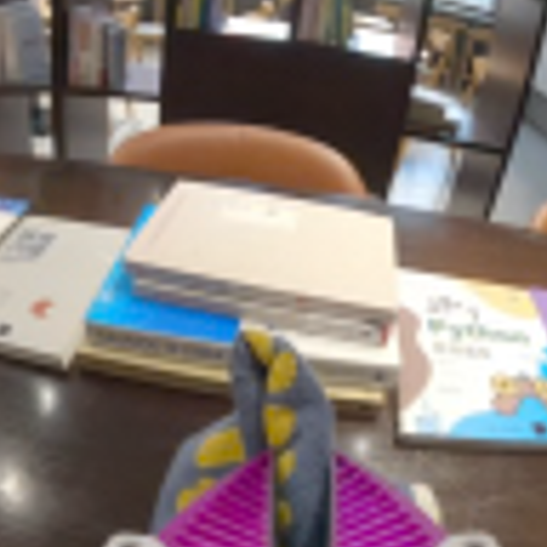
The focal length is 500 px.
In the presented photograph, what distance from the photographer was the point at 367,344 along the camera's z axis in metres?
0.398

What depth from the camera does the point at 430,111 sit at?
4.824ft

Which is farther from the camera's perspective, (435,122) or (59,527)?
(435,122)

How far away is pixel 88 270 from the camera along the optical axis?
0.490 meters

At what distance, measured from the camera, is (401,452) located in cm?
37.4

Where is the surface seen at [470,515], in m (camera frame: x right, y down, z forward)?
(0.147, 0.185, 0.325)

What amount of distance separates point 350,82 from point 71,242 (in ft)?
3.509

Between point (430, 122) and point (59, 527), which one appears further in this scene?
point (430, 122)

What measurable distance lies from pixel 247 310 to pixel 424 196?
8.734 feet

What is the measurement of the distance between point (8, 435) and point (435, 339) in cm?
39.7

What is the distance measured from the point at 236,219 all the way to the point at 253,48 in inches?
41.47

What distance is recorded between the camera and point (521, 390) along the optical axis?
0.419 metres

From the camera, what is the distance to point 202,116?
146.5 cm

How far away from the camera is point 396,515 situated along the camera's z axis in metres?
0.106

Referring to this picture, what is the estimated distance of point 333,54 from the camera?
1.314 metres

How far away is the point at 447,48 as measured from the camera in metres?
3.650

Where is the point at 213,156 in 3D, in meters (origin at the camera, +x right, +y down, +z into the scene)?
(-0.097, -0.187, 0.784)

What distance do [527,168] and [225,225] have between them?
366.3 centimetres

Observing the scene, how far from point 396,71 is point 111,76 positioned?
90.5cm

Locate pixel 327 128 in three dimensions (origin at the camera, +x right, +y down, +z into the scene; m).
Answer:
(0.159, -0.433, 1.439)

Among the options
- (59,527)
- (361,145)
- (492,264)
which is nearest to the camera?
(59,527)

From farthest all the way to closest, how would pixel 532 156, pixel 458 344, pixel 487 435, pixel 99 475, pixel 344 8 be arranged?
pixel 532 156, pixel 344 8, pixel 458 344, pixel 487 435, pixel 99 475

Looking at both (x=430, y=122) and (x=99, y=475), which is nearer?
(x=99, y=475)
